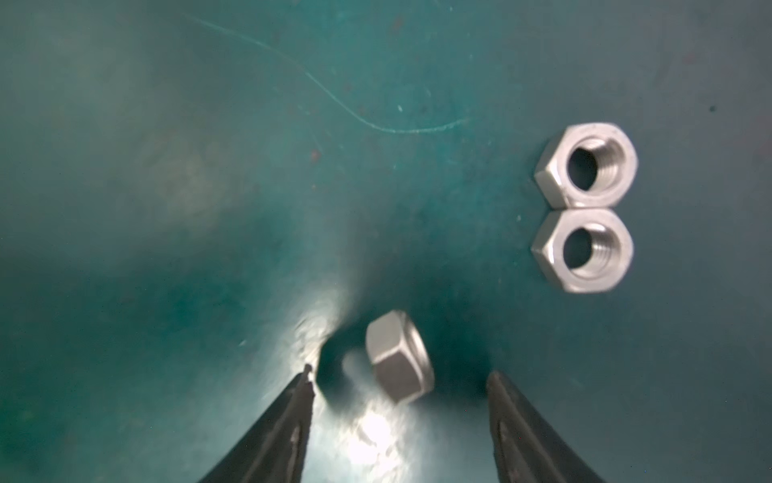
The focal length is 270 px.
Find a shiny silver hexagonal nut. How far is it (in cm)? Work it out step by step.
Position in the image: (398, 354)
Opposite edges: (381, 316), (415, 398)
Size in the image = √((415 − 381)² + (398 − 316)²) = 89 px
Physical size ≈ 2.7 cm
Distance from the camera = focal length × physical size / size in the image = 270 × 2.7 / 89 = 8.2 cm
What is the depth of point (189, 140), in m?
0.105
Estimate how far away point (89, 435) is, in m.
0.113
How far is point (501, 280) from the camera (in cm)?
9.8
